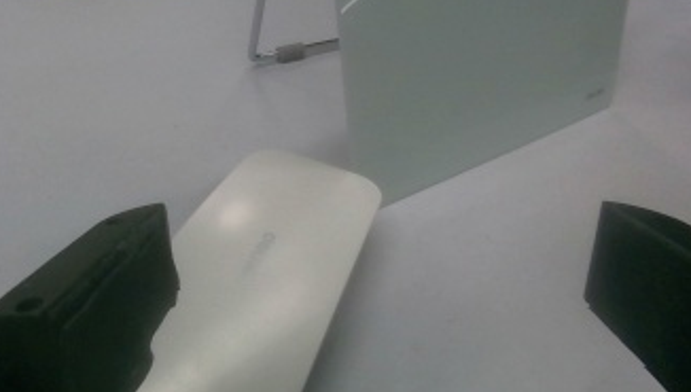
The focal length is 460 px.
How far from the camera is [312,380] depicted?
0.16 metres

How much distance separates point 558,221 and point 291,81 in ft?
0.58

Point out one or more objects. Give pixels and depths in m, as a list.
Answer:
- eraser (251, 297): 0.147 m

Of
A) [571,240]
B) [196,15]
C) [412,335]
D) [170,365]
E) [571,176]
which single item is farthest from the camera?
[196,15]

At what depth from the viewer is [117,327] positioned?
0.07 meters

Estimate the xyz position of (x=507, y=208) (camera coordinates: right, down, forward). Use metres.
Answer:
(0.082, 0.006, 0.235)

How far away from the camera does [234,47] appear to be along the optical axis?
0.32 metres

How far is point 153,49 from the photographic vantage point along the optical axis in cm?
30.2

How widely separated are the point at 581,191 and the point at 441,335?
12.8cm

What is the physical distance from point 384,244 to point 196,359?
0.331ft

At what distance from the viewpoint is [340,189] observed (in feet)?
0.63

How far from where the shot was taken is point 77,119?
0.24 m

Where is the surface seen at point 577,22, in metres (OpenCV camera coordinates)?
(0.133, -0.100, 0.264)

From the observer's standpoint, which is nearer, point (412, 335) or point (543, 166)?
point (412, 335)

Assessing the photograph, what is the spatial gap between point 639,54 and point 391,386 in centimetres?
38.1

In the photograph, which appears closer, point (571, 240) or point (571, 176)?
point (571, 240)

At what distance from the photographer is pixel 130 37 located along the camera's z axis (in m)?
0.31

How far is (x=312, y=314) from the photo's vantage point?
14.5 cm
